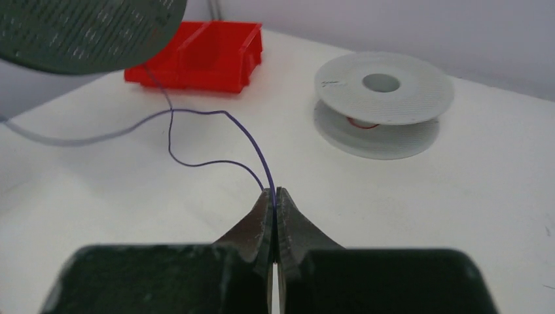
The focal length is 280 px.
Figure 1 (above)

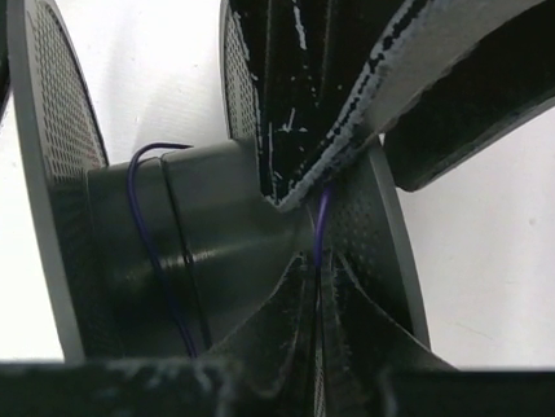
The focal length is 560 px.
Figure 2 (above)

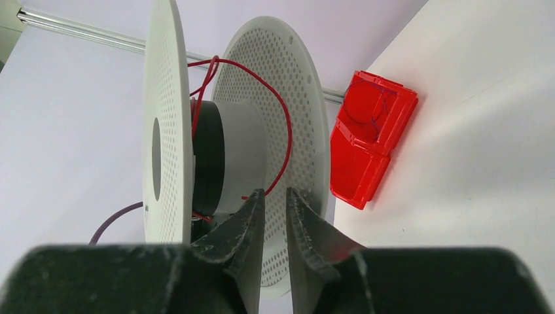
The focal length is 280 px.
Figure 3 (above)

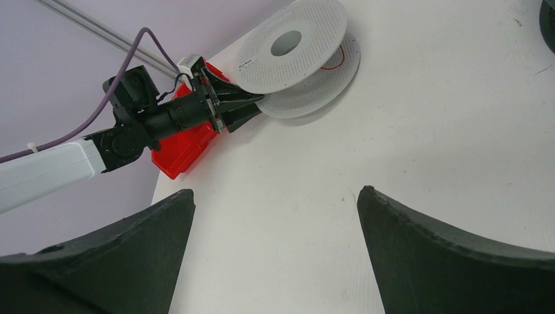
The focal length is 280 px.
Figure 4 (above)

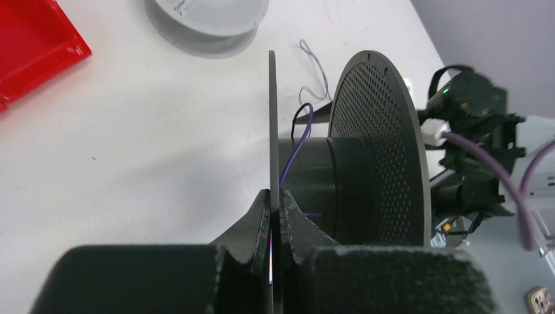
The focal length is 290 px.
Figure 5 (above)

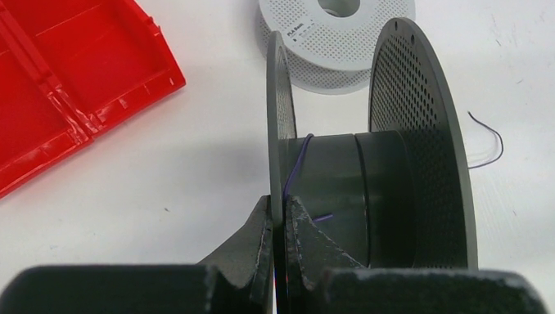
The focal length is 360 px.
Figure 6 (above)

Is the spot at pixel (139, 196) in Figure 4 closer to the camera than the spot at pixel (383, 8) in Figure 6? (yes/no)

No

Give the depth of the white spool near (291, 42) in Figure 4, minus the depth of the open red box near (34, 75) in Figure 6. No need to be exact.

120 mm

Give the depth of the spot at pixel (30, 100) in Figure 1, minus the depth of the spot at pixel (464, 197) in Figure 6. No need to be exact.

466 mm

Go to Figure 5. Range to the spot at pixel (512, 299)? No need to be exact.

637 mm

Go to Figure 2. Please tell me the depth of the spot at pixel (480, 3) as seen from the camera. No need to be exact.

63 mm

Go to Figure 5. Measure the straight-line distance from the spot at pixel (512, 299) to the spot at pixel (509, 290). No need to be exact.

21 mm

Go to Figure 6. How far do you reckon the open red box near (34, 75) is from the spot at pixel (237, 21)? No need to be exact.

249 mm

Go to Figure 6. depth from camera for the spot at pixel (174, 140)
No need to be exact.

430 mm

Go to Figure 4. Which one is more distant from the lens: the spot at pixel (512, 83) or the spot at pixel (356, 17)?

The spot at pixel (356, 17)

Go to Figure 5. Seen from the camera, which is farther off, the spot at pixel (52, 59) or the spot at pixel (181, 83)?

The spot at pixel (181, 83)

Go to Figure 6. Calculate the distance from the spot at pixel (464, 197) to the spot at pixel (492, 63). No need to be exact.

476 mm

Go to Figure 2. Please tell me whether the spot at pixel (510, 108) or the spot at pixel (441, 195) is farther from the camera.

The spot at pixel (441, 195)

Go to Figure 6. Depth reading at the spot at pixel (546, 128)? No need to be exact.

489 mm

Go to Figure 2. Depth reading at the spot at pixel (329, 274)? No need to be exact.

123 mm

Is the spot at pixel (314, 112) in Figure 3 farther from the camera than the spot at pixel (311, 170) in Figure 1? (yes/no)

No

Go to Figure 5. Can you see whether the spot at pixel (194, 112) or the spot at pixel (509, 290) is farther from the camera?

The spot at pixel (509, 290)

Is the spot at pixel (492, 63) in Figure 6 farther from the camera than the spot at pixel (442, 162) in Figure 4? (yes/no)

Yes

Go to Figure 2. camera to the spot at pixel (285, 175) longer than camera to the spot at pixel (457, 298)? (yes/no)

No

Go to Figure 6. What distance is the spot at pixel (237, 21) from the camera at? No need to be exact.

485 mm

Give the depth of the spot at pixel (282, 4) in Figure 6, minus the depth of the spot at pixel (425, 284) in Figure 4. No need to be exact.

337 mm

